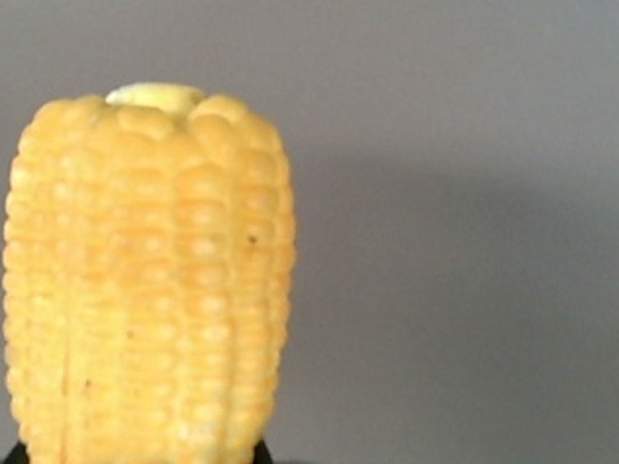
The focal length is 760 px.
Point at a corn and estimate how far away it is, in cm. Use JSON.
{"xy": [149, 230], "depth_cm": 11.4}
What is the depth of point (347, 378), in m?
0.394
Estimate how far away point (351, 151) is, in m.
0.367
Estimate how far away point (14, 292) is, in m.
0.125
